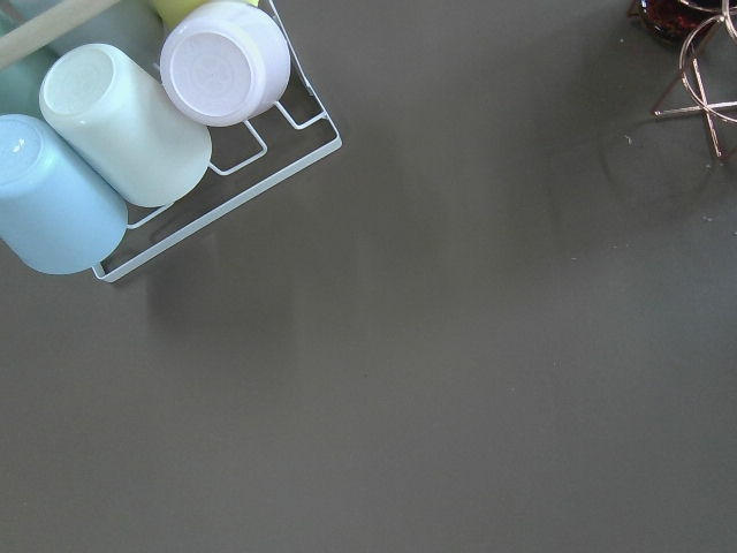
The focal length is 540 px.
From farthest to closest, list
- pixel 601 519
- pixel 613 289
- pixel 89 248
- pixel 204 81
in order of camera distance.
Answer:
pixel 613 289 > pixel 601 519 > pixel 89 248 > pixel 204 81

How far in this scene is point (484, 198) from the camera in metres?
0.419

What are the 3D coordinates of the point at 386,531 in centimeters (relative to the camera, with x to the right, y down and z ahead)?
(1.2, 17.9, 37.9)

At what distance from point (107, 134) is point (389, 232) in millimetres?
209

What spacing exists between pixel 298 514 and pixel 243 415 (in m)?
0.083

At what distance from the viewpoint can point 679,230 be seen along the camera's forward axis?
397 millimetres

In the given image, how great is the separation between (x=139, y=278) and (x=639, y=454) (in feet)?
1.315

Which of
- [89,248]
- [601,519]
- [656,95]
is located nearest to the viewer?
[89,248]

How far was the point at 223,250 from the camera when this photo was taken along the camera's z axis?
1.431 feet

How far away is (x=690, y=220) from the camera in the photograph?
1.304 feet

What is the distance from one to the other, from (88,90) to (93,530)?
0.319 metres

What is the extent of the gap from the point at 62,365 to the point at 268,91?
28.6cm

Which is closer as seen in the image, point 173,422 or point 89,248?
point 89,248

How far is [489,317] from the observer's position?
15.77 inches

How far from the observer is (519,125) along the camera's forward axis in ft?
1.403

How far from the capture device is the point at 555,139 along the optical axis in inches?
16.60

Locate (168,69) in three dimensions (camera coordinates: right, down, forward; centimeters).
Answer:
(-10.9, -11.4, 29.1)

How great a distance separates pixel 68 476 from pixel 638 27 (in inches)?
22.68

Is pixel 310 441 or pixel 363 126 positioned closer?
pixel 310 441

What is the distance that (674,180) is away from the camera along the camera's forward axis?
40.5cm

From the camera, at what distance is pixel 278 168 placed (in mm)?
443

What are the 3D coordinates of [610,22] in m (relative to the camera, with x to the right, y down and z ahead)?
(0.197, -0.210, 0.436)

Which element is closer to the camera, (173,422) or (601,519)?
(601,519)
